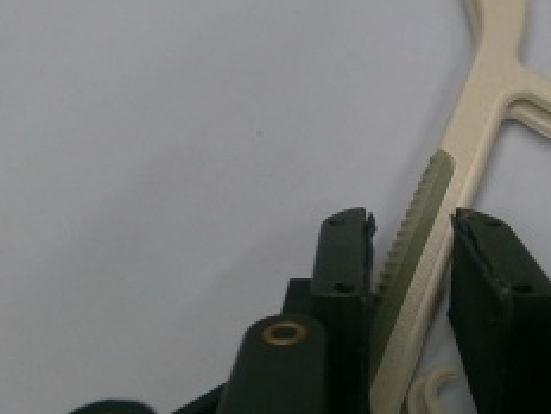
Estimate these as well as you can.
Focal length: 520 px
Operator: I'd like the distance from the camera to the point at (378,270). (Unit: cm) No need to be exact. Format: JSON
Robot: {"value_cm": 10}
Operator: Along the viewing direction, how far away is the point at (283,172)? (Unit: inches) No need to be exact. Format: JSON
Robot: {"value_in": 5}
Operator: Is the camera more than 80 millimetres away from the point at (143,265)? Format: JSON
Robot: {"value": true}
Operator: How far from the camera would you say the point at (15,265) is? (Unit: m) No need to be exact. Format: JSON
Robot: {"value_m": 0.14}
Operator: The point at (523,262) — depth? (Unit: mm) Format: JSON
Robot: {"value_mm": 73}
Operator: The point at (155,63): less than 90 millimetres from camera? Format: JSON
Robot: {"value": false}
